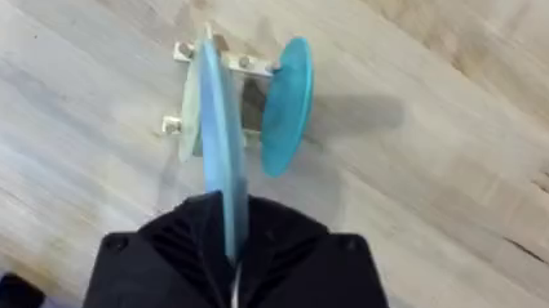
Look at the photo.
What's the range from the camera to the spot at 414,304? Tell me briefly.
Depth: 49.7 cm.
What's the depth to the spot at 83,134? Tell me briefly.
About 44.1 cm from the camera.
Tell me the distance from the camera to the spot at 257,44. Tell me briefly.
44.9 cm or so.
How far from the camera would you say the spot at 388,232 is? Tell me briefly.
Looks like 48.5 cm.
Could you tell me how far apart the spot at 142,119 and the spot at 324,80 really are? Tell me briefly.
They're about 17.8 cm apart.
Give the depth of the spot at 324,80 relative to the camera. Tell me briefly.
About 46.0 cm.
